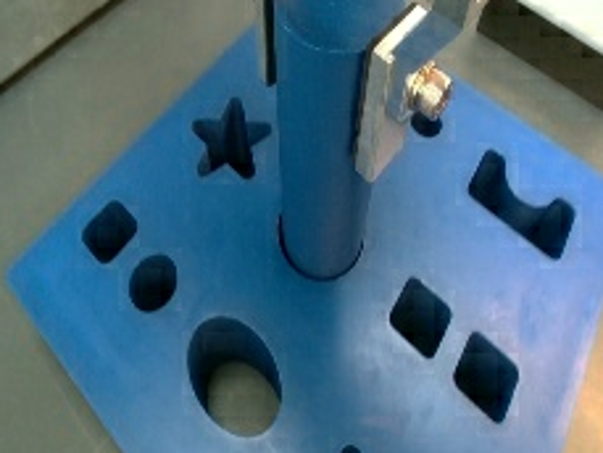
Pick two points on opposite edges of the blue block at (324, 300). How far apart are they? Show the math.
Real size ≈ 25.4 cm
Opposite edges: (40, 239), (586, 357)
Size in the image = √((586 − 40)² + (357 − 239)²) = 559 px
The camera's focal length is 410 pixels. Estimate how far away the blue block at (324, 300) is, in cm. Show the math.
Distance from the camera = focal length × real size ÷ size in the image = 410 × 25.4 ÷ 559 = 18.6 cm
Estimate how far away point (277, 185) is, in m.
0.215
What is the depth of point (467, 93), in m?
0.247
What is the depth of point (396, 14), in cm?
12.1
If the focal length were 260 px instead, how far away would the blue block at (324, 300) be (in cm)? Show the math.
Distance from the camera = focal length × real size ÷ size in the image = 260 × 25.4 ÷ 559 = 11.8 cm
